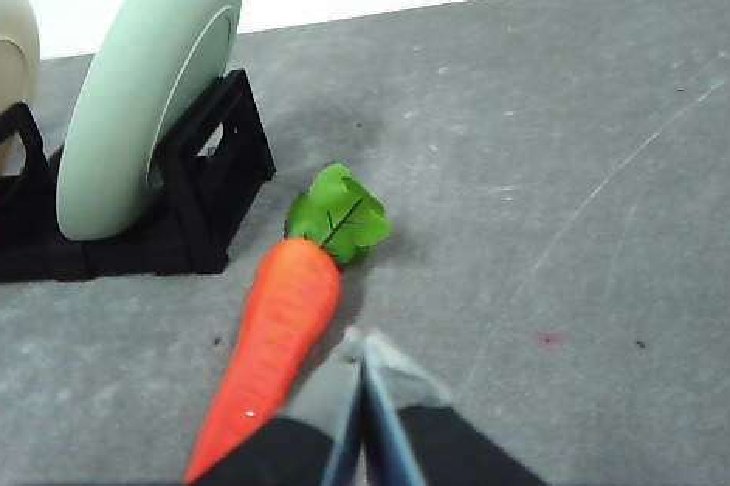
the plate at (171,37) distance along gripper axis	222 millimetres.
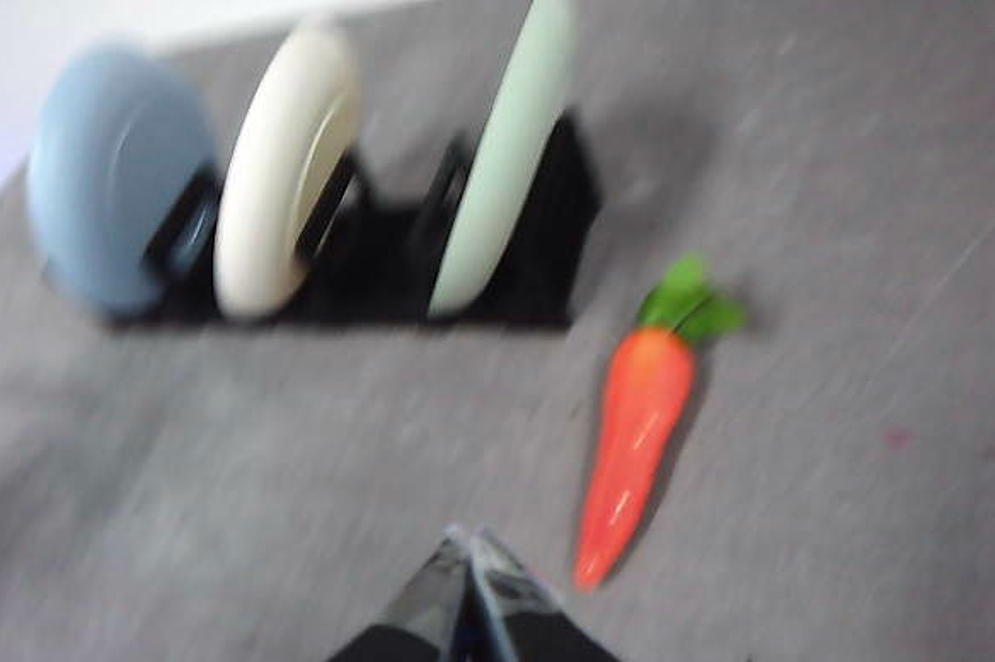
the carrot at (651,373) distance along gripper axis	256 millimetres.
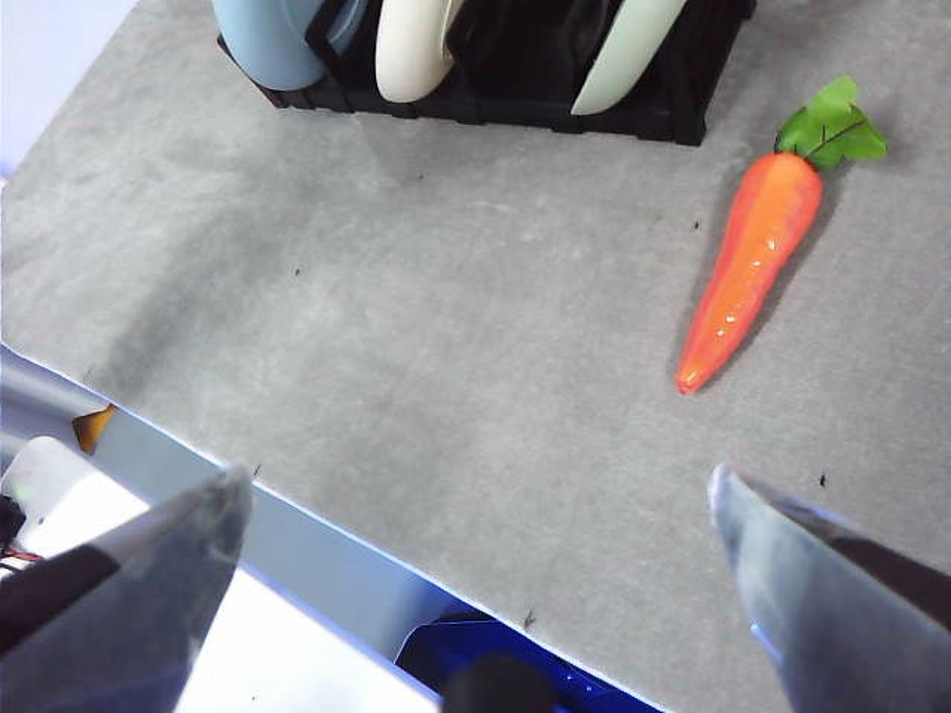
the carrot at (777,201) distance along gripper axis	246 millimetres.
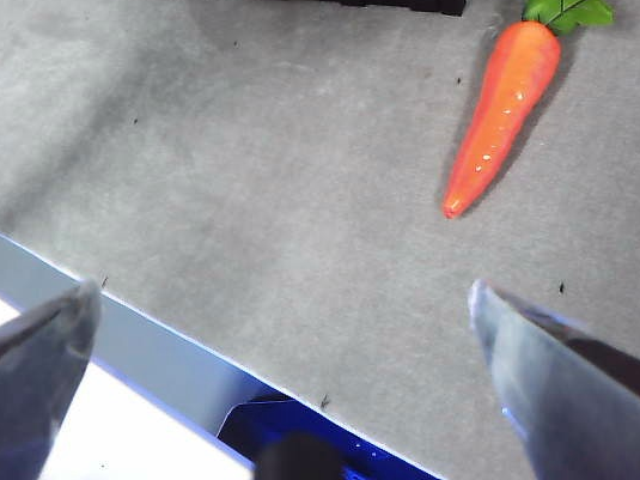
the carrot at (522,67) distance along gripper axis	242 millimetres.
